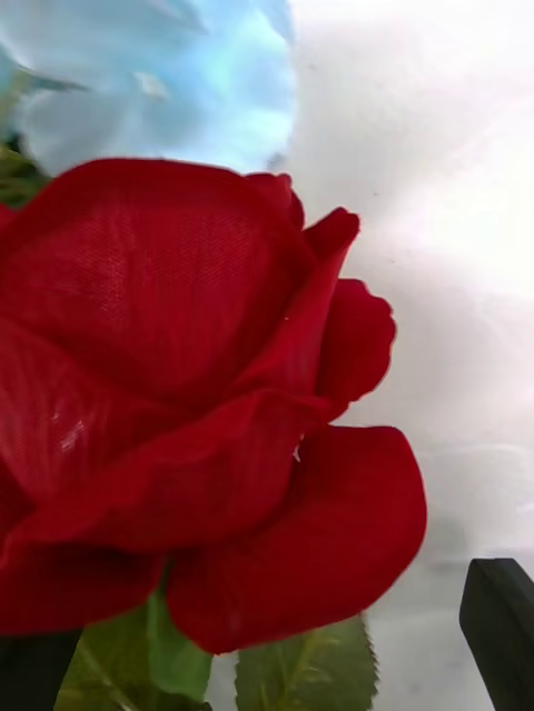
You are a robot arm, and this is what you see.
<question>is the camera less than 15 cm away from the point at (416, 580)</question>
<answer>Yes.</answer>
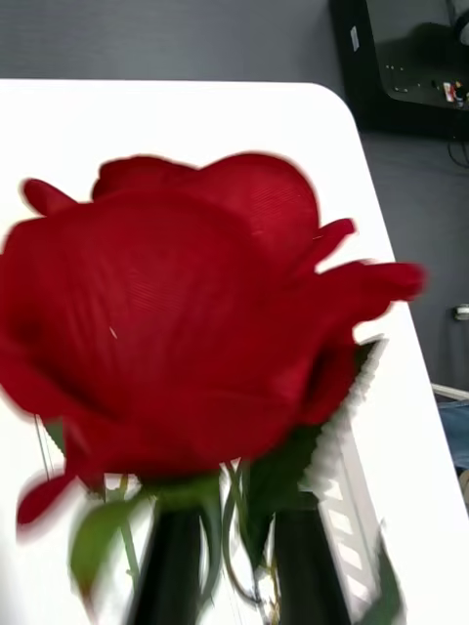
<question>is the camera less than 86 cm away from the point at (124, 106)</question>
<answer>Yes.</answer>
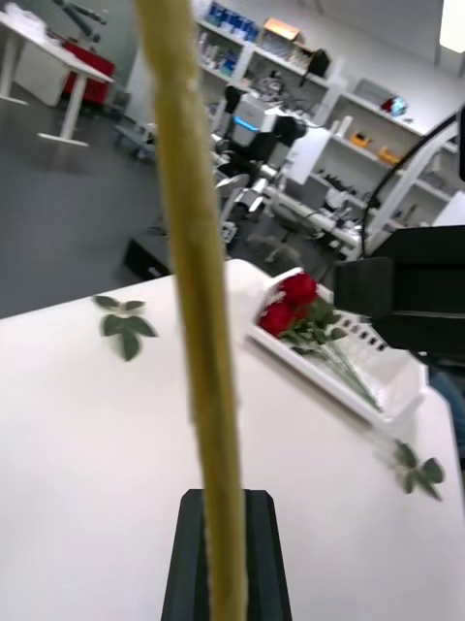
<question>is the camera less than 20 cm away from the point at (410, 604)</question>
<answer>No.</answer>
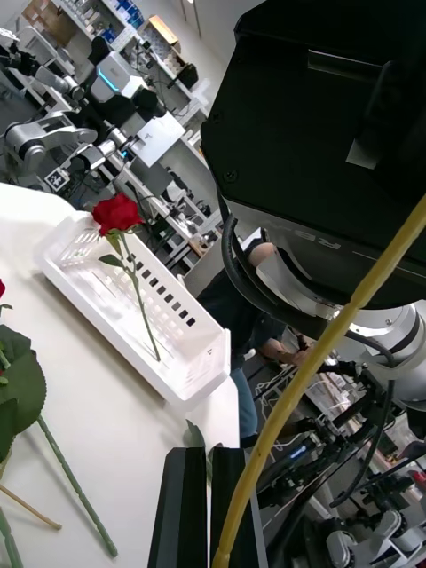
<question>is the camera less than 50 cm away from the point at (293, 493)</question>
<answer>No.</answer>
